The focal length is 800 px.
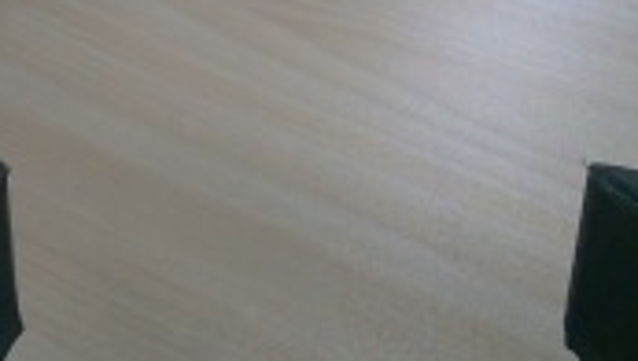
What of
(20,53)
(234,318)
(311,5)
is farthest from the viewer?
(311,5)

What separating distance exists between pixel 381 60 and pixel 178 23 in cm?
5.2

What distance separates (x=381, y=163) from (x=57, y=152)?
0.069 m

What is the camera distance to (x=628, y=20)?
216mm

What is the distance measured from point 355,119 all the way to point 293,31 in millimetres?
35

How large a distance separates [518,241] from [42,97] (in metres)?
0.107

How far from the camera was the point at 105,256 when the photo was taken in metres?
0.149

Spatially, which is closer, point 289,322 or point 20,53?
point 289,322

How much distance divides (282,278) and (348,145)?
0.127 ft

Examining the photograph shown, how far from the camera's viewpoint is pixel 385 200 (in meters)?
0.165

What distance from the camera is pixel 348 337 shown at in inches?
5.60

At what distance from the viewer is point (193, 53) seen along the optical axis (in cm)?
19.3

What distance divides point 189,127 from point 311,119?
0.027 meters

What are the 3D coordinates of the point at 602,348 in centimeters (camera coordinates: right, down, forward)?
(3.3, 1.9, 9.9)

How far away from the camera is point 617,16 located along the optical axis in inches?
8.52

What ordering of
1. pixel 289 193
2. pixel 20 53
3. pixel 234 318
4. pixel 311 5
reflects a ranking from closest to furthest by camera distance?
1. pixel 234 318
2. pixel 289 193
3. pixel 20 53
4. pixel 311 5

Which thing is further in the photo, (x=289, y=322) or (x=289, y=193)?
(x=289, y=193)

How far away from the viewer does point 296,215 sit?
160mm

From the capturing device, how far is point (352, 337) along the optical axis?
0.142 m

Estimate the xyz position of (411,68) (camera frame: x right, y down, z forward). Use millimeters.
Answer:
(21, -27, 196)

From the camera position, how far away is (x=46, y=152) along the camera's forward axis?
166 mm

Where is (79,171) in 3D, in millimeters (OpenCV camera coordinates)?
(-50, -2, 163)
